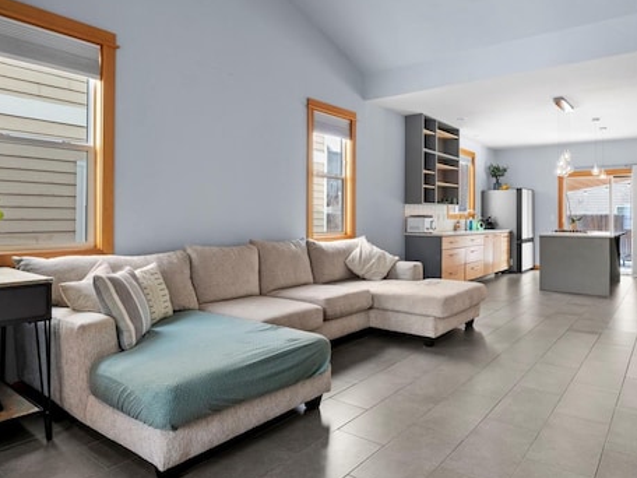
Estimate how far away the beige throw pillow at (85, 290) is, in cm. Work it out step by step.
Edges: (107, 262), (67, 306)
Real size ≈ 32.7 cm
Size in pixels = √((107 − 67)² + (306 − 262)²) = 59 px
Focal length ≈ 470 px
Depth = focal length × real size ÷ size in pixels = 470 × 32.7 ÷ 59 = 260.5 cm
